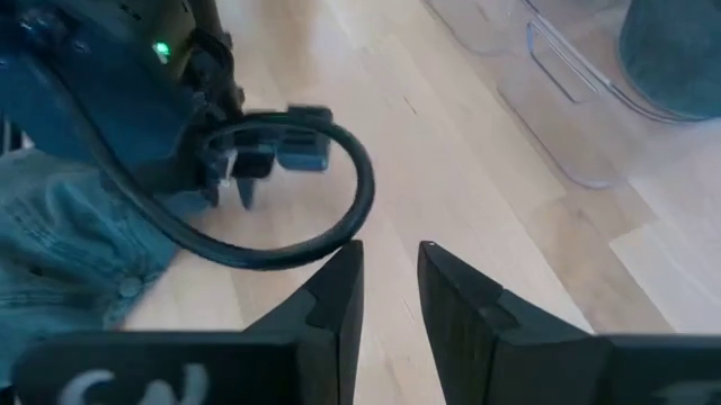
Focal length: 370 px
In this image, the depth of the surface at [581, 41] is roughly 362 mm.
distance from the surface at [581, 41] to the surface at [407, 181] is roughly 234 mm
The distance from the camera to the surface at [647, 16] is 311 mm.
The surface at [605, 101] is at a depth of 330 mm.
